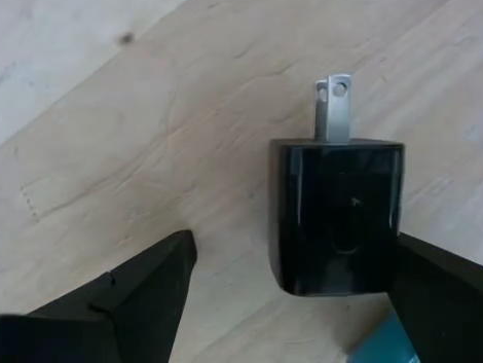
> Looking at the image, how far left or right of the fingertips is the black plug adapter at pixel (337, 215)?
1.1 centimeters to the right.
